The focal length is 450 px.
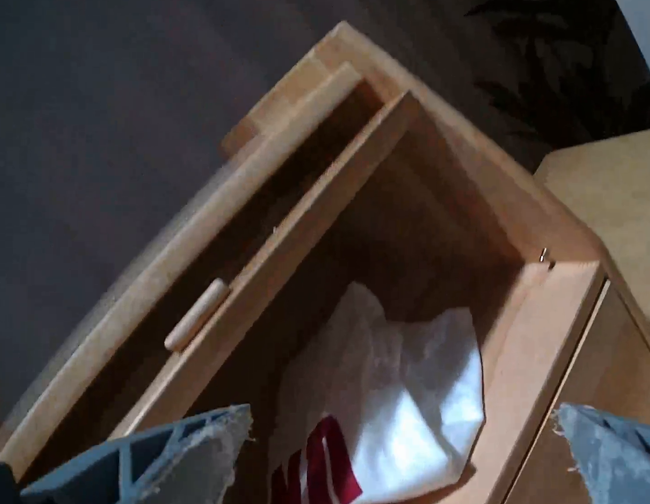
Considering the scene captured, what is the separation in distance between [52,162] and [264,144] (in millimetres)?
879

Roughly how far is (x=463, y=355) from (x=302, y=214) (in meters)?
0.164

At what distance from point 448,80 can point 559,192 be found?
79.6 cm

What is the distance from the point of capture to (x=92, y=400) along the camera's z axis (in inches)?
8.71

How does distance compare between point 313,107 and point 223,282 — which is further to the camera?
point 313,107

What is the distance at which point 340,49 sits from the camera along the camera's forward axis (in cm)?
28.9

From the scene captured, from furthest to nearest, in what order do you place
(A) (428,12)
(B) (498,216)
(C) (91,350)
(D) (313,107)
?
1. (A) (428,12)
2. (B) (498,216)
3. (D) (313,107)
4. (C) (91,350)

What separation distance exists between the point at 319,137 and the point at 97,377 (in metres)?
0.183

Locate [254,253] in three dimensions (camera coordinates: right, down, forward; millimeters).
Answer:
(-40, 0, 256)

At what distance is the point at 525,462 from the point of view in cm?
23.6

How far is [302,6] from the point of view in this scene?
1.147 meters

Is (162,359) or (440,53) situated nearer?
(162,359)

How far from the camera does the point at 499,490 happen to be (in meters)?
0.225

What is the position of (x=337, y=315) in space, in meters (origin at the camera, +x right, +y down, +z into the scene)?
(0.009, 0.051, 0.368)

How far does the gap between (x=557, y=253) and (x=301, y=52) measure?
39.72 inches

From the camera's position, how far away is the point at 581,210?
59.4 centimetres

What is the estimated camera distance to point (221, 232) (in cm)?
25.2

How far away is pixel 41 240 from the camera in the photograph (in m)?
0.941

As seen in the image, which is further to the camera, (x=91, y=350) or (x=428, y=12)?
(x=428, y=12)

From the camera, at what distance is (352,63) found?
0.952 feet

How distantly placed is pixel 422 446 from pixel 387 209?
227mm

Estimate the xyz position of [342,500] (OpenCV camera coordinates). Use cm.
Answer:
(0.7, 14.5, 24.6)

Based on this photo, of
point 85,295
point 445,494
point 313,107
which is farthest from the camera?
point 85,295
